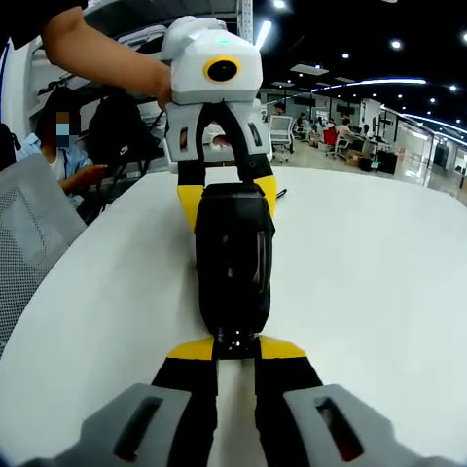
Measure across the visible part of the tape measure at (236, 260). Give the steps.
Physical size ≈ 4.3 cm
Edges: (197, 260), (271, 260)
Apparent size = 271 - 197 = 74 px
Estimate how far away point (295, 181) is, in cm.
41.1
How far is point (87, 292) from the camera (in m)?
0.157
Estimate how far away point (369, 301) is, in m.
0.153
